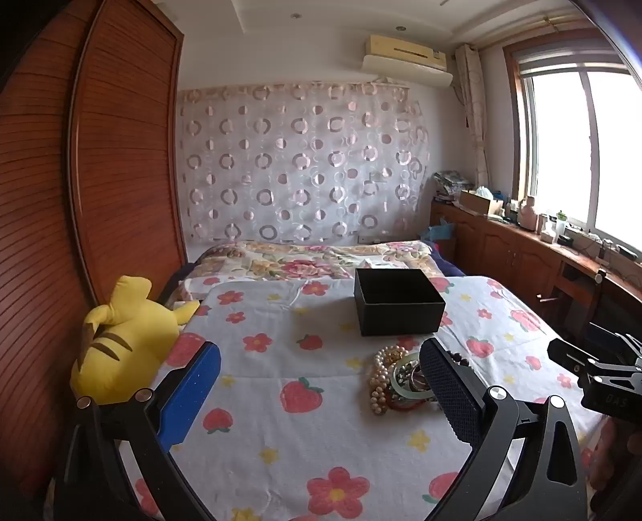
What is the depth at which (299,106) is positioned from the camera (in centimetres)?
175.1

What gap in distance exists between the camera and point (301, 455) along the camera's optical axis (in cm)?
18.8

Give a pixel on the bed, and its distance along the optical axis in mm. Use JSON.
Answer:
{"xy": [305, 453], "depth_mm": 191}

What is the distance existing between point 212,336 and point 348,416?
0.781 ft

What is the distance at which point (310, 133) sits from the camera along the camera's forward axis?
1865 mm

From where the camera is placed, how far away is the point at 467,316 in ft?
1.284

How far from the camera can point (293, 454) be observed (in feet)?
0.620

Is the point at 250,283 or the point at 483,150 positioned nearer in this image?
the point at 250,283

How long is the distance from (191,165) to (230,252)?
1.169 metres

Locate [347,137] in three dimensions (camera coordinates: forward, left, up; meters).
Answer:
(1.904, -0.229, 1.175)

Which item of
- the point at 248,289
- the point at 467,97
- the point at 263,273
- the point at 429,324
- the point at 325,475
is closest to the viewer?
the point at 325,475

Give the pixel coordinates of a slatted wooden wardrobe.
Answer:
(120,160)

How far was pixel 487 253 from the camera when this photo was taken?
1.506 meters

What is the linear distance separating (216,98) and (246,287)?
2.059 meters

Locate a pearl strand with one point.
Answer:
(381, 381)

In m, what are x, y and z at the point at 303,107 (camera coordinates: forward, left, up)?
(1.761, 0.151, 1.408)

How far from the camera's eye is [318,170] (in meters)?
2.007

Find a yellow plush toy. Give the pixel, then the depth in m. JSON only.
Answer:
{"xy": [120, 341], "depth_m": 0.430}

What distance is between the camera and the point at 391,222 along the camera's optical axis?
222.9cm

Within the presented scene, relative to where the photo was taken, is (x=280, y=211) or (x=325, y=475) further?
(x=280, y=211)

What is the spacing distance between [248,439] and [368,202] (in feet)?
7.159
